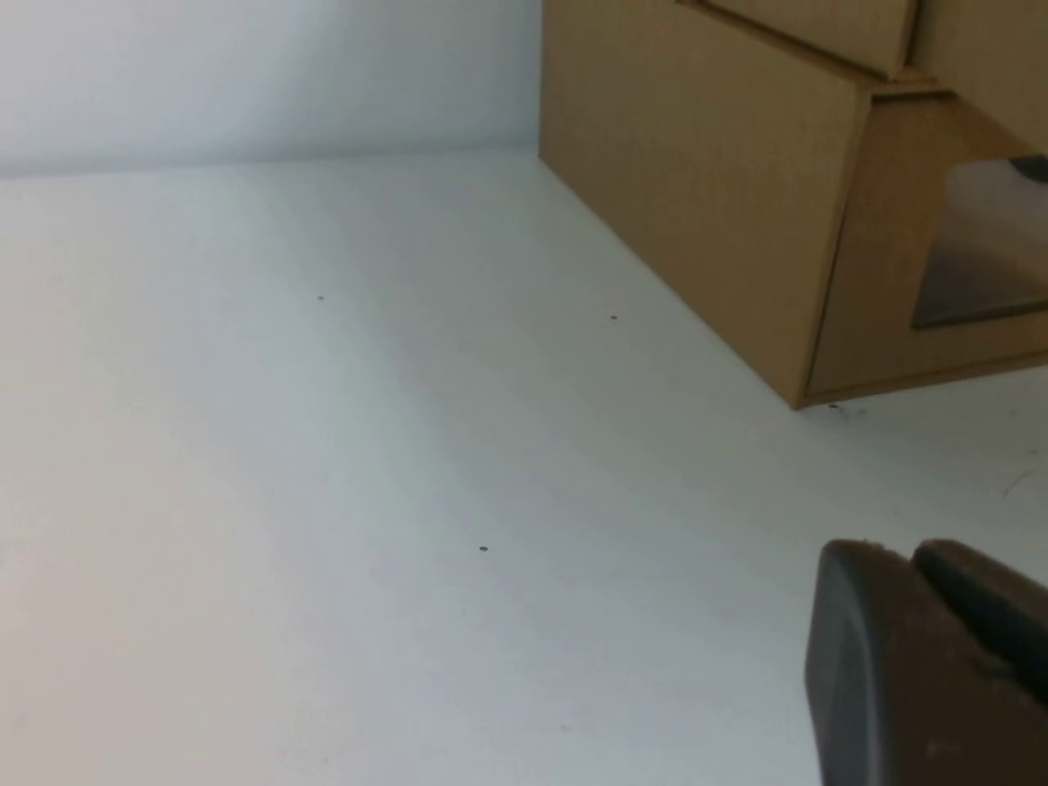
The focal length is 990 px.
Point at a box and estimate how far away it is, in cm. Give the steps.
Pixel: (776, 179)
Opposite edges: (794, 45), (794, 403)
Apparent span = 403 - 45 = 358 px
True span ≈ 13.4 cm
Distance = focal length * true span / apparent span = 990 * 13.4 / 358 = 37.1 cm
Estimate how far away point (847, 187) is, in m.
0.35
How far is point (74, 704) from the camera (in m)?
0.27
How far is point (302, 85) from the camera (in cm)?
58.1
